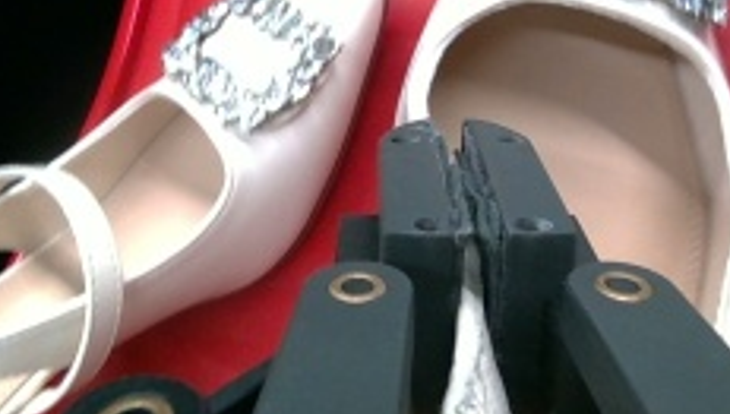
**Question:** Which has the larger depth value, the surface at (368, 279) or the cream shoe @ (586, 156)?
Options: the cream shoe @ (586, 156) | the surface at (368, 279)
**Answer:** the cream shoe @ (586, 156)

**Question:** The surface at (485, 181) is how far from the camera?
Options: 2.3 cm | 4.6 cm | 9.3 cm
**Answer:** 9.3 cm

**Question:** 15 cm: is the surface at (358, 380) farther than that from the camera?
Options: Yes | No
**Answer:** No

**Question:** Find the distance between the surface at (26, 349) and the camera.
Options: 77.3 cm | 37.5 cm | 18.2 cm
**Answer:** 18.2 cm

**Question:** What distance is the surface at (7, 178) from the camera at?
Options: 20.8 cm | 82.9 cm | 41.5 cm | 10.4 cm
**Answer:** 20.8 cm

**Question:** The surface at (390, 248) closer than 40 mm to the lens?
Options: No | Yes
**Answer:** No

